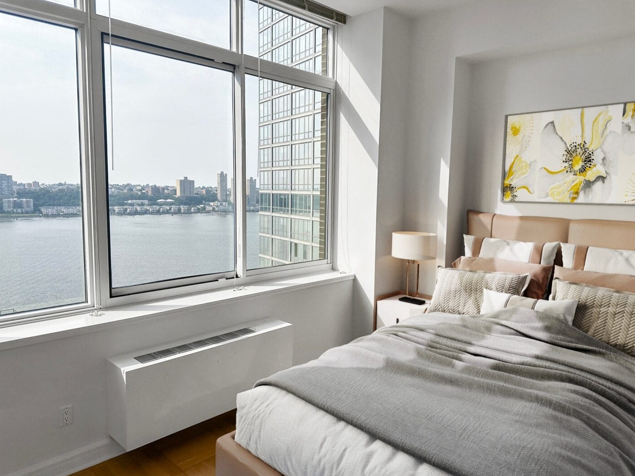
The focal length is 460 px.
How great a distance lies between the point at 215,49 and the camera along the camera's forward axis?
2928mm

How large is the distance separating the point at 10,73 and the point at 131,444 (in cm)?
192

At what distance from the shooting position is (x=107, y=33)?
246 cm

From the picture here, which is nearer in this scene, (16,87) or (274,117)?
(16,87)

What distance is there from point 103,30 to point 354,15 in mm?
1944

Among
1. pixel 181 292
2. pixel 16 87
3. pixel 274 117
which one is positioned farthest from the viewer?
pixel 274 117

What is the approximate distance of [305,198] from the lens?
147 inches

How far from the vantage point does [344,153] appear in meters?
3.78

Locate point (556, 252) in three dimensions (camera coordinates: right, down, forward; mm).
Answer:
(1568, 98, 2992)

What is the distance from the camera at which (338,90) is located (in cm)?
378

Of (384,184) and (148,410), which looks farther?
(384,184)

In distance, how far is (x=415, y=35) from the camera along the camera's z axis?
11.9 feet

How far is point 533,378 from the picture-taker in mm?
1925

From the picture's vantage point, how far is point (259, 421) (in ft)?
6.01

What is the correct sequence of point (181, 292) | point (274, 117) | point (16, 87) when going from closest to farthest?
point (16, 87) → point (181, 292) → point (274, 117)

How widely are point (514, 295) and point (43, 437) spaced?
257 cm

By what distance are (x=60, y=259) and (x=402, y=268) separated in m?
2.56

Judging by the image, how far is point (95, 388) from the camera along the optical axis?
2365 millimetres

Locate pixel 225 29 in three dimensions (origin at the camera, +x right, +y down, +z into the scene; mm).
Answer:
(-612, -1395, 3029)

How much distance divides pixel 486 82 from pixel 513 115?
1.18 feet

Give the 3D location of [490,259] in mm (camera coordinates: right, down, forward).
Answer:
(1171, 144, 3086)

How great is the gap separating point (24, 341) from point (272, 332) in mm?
1341

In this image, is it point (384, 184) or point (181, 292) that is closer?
point (181, 292)
